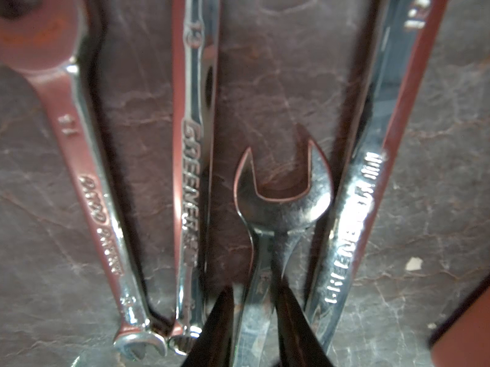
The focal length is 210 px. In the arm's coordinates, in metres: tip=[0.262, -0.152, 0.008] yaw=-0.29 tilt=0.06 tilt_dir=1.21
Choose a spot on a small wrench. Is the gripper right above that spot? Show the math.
Small wrench: at (283, 214)
Going straight down, the gripper lands at: (256, 298)
Offset right in the image ≈ 0.009 m
Offset up in the image ≈ 0.046 m
Image right, in the arm's axes = (cos(yaw), sin(yaw)) = (cos(-0.29), sin(-0.29)) = (0.958, -0.286)
Image up, in the arm's axes = (-sin(yaw), cos(yaw)) = (0.286, 0.958)
Move = offset right · image right + offset up · image up = 0.009 · (0.958, -0.286) + 0.046 · (0.286, 0.958) = (0.022, 0.041) m
Target = tip + move = (0.262, -0.152) + (0.022, 0.041) = (0.284, -0.111) m
Length of the move = √(0.022² + 0.041²) = 0.047 m
Lined up (within 0.02 m)? 0.047 ≥ 0.02, so no
